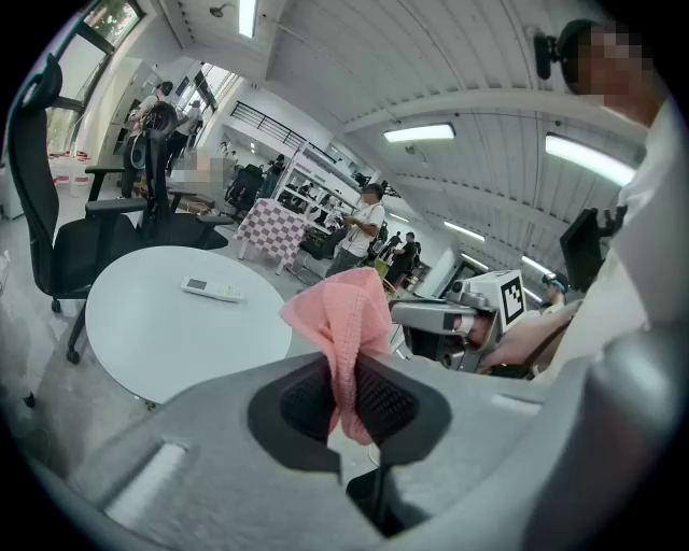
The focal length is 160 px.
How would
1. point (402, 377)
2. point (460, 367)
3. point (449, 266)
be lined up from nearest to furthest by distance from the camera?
point (402, 377) → point (460, 367) → point (449, 266)

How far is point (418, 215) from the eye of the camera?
15.372ft

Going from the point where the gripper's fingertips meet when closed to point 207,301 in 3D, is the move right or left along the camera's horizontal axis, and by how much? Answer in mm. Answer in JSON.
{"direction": "left", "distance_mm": 341}

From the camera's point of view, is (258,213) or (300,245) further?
(300,245)

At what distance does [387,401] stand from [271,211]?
1.989 m

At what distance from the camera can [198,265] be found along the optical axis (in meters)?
0.401

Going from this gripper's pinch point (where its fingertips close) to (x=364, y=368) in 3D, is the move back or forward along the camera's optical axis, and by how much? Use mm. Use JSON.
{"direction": "back", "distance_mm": 25}

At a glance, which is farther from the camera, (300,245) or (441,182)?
(441,182)

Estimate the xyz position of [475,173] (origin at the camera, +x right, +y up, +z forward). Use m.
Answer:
(2.338, 1.753, 2.157)

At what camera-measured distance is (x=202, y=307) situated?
30.6 cm

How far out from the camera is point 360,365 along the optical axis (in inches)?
3.53

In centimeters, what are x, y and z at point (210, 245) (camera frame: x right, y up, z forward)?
(-89.7, 17.6, 90.8)

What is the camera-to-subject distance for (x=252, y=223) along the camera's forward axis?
169.2cm

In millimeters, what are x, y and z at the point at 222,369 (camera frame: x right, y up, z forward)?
(-221, -178, 228)

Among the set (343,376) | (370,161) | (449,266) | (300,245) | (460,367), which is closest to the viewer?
(343,376)

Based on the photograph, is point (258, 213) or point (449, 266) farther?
point (449, 266)

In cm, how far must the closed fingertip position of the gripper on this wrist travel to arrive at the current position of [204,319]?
36.4

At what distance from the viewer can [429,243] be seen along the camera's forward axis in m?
4.754

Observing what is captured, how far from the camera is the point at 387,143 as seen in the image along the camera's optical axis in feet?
9.487

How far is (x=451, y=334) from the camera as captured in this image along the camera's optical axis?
6.46 inches

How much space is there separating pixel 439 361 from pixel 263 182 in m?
3.885

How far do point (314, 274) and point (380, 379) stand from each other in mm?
2741

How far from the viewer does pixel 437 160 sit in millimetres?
2518

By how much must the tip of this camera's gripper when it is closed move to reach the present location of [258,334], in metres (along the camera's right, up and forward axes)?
(-0.209, -0.094, 0.237)

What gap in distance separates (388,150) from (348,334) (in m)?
4.255

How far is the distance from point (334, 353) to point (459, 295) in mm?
208

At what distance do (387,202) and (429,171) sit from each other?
1.907 metres
